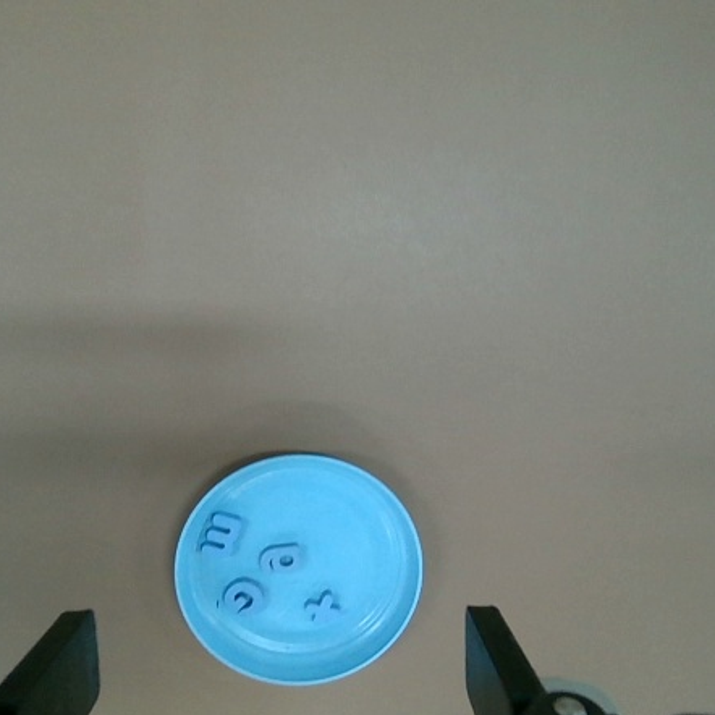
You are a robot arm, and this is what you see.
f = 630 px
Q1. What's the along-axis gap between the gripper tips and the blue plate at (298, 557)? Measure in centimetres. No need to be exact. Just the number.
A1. 34

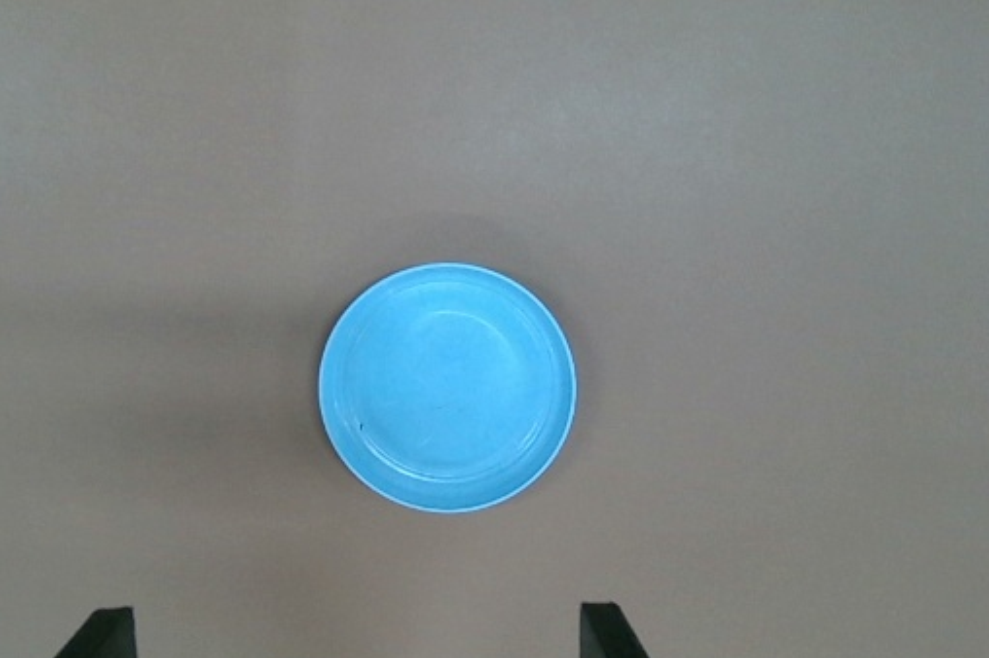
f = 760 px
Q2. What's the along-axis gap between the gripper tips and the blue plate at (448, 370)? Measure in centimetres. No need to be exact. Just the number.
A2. 43

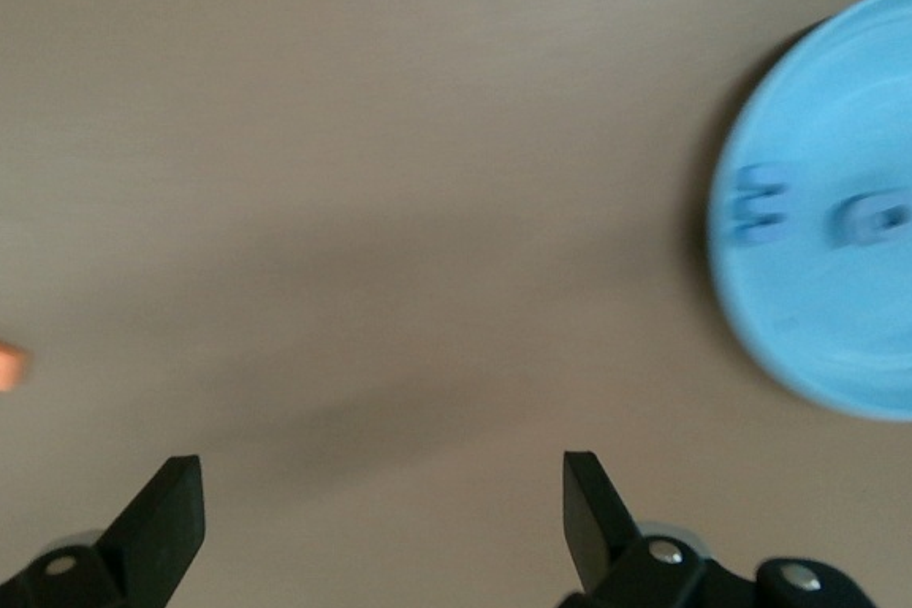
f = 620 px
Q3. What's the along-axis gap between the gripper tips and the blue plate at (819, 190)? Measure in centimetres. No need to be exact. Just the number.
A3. 13

